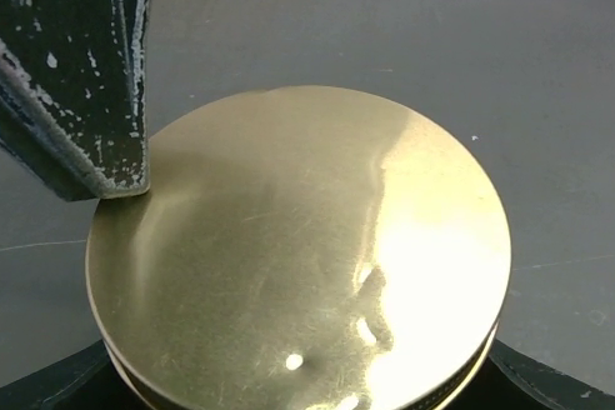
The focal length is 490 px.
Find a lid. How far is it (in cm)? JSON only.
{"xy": [304, 280], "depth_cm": 8.6}
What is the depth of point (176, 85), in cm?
21.8
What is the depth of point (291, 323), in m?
0.082
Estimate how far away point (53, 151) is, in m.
0.085
